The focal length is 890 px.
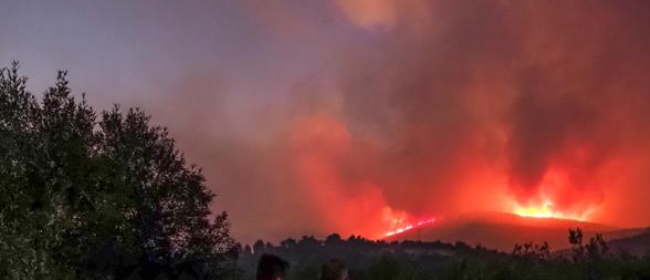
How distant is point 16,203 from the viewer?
2131cm

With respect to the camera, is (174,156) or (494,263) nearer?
(174,156)

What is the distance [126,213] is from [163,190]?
1921 millimetres

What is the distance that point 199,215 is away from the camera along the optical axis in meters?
28.2

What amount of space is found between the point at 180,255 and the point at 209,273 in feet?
3.53

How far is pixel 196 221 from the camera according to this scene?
28.1 metres

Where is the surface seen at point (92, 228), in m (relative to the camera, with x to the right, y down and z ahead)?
(-6.21, 2.37, 23.88)

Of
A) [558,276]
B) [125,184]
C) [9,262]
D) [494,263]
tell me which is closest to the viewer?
[9,262]

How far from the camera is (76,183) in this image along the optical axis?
2333cm

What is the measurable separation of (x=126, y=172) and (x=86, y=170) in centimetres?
161

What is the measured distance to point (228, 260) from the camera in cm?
2853

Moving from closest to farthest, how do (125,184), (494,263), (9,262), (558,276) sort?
(9,262), (125,184), (558,276), (494,263)

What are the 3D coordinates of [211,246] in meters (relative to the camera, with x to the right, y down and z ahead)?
(-3.58, 3.36, 28.12)

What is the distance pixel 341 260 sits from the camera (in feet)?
28.9

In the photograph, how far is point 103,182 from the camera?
79.1 feet

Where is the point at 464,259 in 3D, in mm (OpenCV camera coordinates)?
(8820, 7526, 55430)

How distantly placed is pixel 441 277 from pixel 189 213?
81.6 feet

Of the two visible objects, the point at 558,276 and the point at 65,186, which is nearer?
the point at 65,186

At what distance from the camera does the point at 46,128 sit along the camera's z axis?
24.4 metres

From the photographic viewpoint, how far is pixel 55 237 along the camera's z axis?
21181mm

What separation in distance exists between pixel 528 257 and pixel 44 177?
187ft

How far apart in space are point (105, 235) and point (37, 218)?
359 cm
